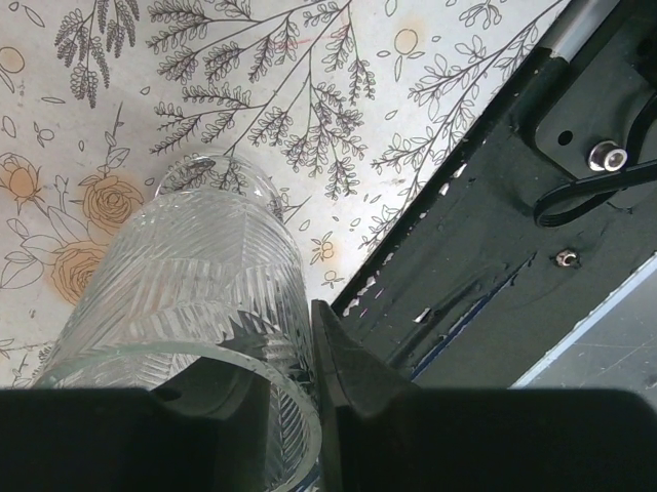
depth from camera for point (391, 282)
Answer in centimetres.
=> 22.5 centimetres
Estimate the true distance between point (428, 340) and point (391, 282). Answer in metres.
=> 0.046 metres
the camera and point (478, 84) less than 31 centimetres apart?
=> yes
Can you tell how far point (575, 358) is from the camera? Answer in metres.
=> 0.265 metres
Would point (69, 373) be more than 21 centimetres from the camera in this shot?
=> no
